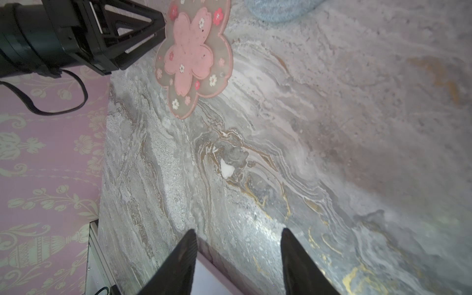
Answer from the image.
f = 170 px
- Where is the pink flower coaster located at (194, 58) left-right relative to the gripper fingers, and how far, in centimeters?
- 5.2 cm to the left
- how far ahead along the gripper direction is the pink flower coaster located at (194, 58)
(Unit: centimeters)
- 17.3 cm
